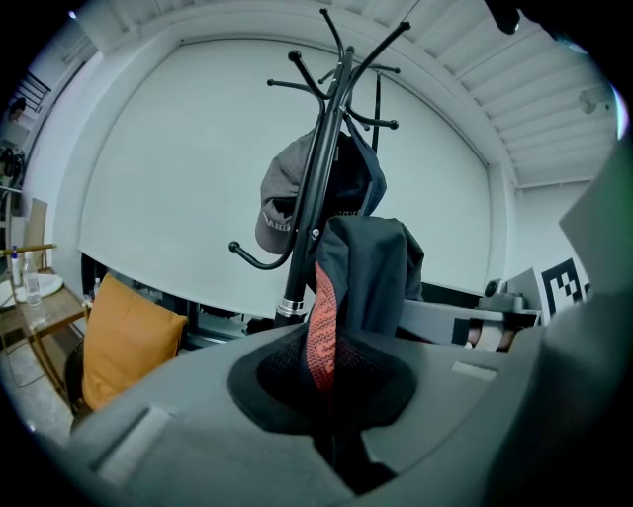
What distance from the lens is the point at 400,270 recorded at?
11.0cm

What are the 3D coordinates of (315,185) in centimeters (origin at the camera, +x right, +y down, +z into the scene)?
(-0.3, -10.1, 21.6)

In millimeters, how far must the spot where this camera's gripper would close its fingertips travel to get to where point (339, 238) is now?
65

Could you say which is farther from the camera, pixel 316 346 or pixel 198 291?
pixel 198 291

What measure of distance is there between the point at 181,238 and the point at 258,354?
67.6cm

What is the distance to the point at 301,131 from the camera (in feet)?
1.89

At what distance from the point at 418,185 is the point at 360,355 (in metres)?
1.01

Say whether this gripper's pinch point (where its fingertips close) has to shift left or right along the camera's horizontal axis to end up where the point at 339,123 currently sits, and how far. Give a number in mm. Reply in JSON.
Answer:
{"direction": "right", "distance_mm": 32}

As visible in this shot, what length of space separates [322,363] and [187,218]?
2.279ft

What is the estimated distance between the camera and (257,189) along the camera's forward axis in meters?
0.55

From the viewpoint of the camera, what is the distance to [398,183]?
70.8cm

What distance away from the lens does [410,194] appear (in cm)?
73.2

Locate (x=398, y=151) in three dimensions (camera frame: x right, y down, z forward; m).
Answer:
(0.470, -0.586, 0.708)

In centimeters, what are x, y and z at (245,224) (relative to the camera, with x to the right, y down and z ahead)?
(-27.7, -10.7, 54.3)

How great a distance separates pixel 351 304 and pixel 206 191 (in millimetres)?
676

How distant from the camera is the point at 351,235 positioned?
4.39 inches

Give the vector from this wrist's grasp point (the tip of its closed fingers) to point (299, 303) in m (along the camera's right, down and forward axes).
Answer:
(-0.036, 0.028, 0.118)

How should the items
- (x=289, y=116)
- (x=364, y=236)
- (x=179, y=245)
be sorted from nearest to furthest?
(x=364, y=236) < (x=179, y=245) < (x=289, y=116)

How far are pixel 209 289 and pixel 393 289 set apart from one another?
2.132ft

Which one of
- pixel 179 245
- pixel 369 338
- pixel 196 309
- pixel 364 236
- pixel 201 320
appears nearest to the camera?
pixel 369 338

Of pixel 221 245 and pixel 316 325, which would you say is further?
pixel 221 245

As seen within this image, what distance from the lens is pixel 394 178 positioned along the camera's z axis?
27.64 inches

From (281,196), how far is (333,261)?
0.614ft

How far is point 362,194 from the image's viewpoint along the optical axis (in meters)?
0.23

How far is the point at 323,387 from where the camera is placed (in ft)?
0.24

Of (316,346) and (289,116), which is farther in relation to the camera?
(289,116)

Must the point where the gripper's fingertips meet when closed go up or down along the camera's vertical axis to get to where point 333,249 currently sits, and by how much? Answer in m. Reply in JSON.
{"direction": "up", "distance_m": 0.056}
